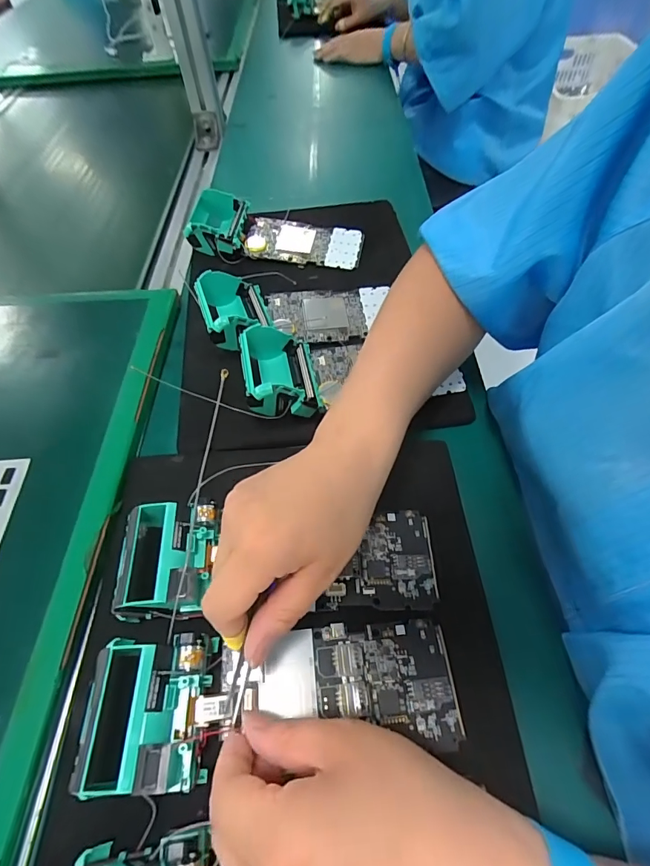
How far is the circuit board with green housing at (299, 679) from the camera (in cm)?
22.6
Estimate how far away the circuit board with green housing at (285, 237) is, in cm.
46.5
